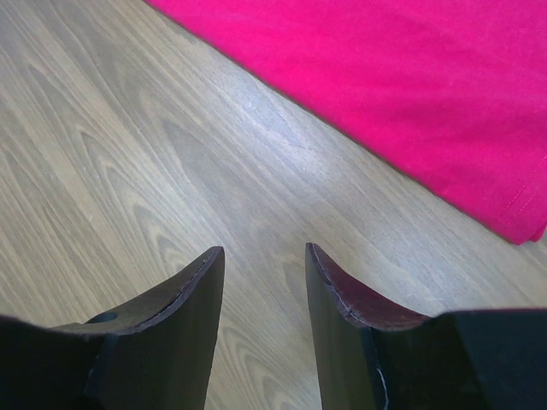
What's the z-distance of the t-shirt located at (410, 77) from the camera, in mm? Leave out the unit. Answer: 235
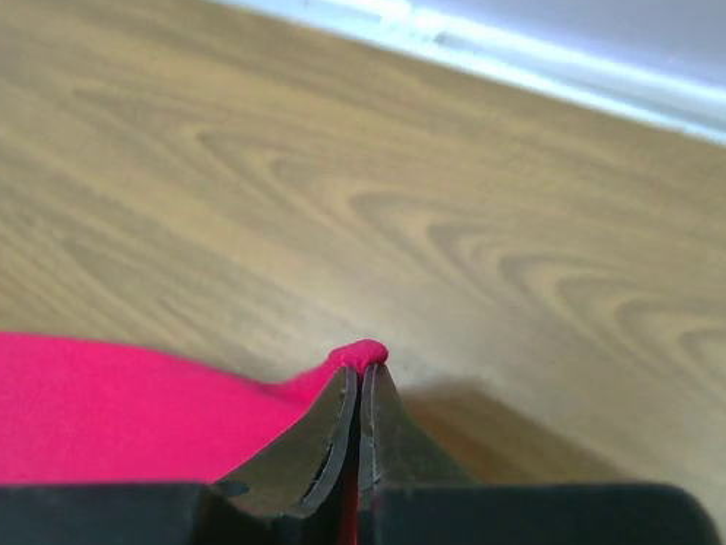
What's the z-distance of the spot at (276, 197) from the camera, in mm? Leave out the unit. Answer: 244
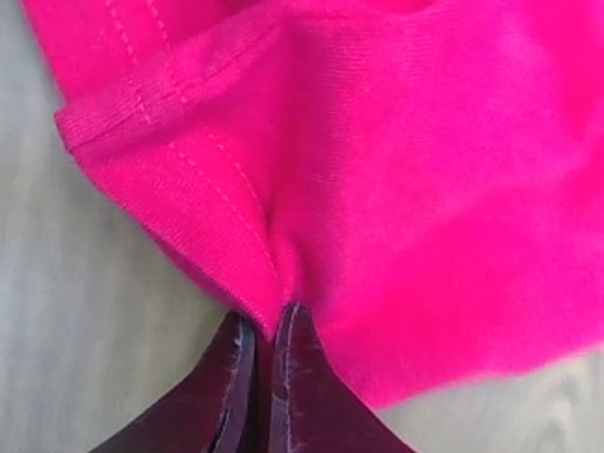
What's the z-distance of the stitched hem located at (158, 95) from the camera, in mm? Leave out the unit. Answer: 136
